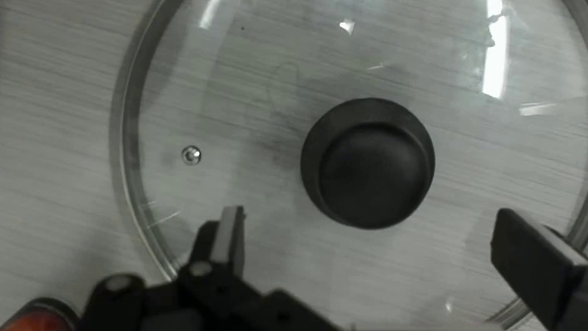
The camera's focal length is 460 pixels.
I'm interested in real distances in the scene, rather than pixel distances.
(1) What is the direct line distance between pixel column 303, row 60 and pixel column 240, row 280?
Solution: 14.6 centimeters.
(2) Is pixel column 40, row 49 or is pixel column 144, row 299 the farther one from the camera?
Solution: Pixel column 40, row 49.
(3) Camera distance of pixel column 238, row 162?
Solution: 24.5 centimeters.
